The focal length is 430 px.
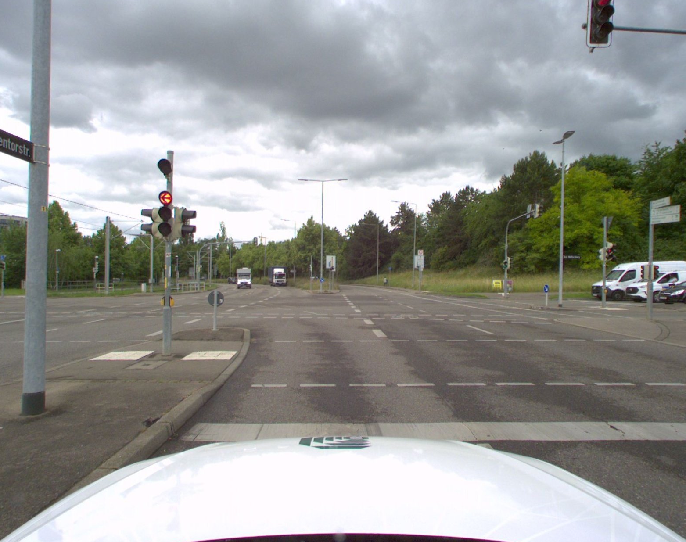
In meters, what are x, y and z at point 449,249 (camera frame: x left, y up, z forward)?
(-17.22, 3.32, 70.44)

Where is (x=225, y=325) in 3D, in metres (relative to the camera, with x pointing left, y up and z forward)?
(3.71, -1.71, 13.21)

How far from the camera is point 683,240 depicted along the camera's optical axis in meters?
45.5

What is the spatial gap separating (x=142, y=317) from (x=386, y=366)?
12.5m

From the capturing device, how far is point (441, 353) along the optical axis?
8.37 meters

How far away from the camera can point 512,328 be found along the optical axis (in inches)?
493

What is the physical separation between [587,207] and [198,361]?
157 ft

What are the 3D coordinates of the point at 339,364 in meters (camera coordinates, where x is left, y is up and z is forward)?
(0.09, -1.65, 7.61)

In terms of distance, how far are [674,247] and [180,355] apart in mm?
52746

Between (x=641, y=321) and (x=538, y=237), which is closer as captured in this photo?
(x=641, y=321)

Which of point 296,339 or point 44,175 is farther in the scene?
point 296,339

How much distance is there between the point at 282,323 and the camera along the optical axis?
13.9 metres

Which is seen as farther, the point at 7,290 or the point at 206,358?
the point at 7,290

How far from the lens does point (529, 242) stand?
4901cm

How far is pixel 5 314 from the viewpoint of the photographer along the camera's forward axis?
18599 millimetres

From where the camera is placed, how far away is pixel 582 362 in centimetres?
762

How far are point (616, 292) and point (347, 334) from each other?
2578cm

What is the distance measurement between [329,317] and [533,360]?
370 inches

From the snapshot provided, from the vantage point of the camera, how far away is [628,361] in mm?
7647

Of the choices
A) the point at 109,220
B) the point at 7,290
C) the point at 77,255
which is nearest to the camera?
the point at 7,290

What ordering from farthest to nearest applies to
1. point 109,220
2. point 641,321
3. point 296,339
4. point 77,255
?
point 109,220 → point 77,255 → point 641,321 → point 296,339

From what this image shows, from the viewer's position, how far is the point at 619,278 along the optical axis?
29422 millimetres

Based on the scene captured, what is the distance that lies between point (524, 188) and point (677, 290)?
31797mm
